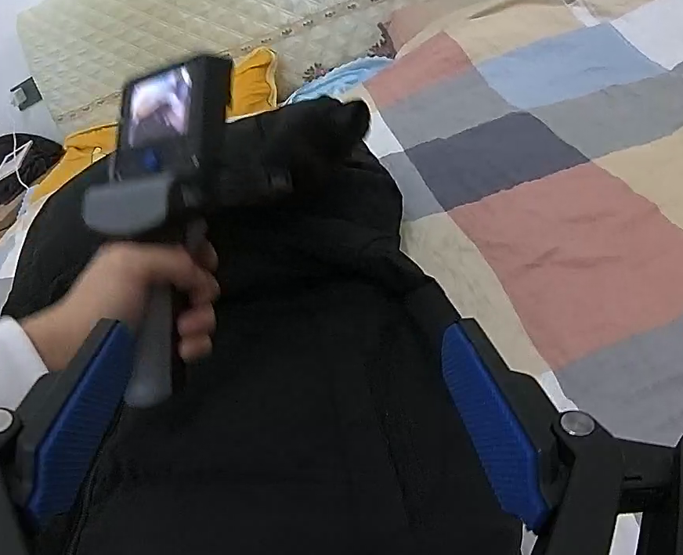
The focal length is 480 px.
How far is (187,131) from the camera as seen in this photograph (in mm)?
266

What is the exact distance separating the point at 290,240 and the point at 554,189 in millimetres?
279

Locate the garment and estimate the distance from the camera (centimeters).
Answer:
(291,464), 27.0 centimeters

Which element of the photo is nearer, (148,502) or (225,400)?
(148,502)

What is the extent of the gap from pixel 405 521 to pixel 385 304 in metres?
0.185

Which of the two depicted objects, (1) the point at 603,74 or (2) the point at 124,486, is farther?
(1) the point at 603,74

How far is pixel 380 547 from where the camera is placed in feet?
0.681

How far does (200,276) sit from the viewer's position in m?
0.279

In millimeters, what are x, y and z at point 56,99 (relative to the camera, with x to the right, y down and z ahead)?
(-805, -483, 1120)

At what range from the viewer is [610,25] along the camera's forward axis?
62.6 centimetres

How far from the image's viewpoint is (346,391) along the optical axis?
0.319 m

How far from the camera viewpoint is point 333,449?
27.8cm

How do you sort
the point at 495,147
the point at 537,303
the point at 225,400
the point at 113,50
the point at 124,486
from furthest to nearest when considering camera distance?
the point at 113,50 → the point at 495,147 → the point at 537,303 → the point at 225,400 → the point at 124,486

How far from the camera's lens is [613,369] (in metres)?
0.291

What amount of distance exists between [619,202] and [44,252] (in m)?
0.590

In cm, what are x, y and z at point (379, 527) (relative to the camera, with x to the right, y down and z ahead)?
(2.2, 12.7, 22.0)

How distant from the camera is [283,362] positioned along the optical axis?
347 millimetres

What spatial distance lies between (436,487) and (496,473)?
0.162m
